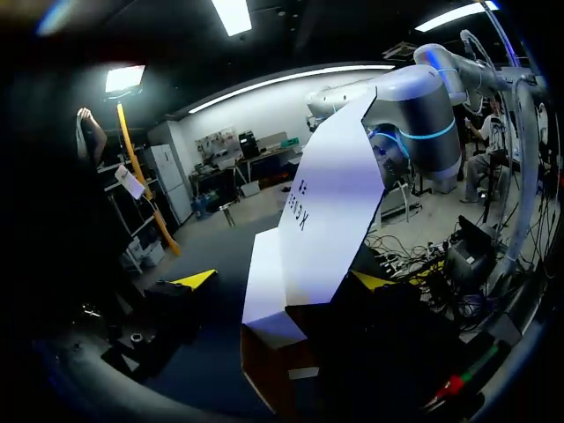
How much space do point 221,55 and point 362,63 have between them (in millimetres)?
3673

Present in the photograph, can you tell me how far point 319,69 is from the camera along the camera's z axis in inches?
148.47

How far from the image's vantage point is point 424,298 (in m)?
0.736

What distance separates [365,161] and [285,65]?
5.050 meters

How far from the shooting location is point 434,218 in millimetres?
1404

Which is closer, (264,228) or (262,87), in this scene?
(264,228)

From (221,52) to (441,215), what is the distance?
4597 mm

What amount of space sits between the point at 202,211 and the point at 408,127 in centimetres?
393.2

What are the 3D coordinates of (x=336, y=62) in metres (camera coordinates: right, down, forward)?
(1.388, -3.814, 3.662)

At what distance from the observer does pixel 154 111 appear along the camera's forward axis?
11.977 feet

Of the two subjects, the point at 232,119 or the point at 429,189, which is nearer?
the point at 429,189

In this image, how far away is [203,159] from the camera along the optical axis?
4.650 m

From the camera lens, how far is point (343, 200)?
0.325ft

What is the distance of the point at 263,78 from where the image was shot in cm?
383.2

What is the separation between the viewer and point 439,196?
5.593ft

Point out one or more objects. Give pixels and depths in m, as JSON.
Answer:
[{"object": "white box", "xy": [322, 211], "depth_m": 0.124}]

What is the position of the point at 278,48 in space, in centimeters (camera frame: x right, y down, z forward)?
(-10.9, -382.3, 326.5)

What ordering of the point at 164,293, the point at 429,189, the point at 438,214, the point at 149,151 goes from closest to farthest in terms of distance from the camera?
the point at 164,293, the point at 438,214, the point at 429,189, the point at 149,151
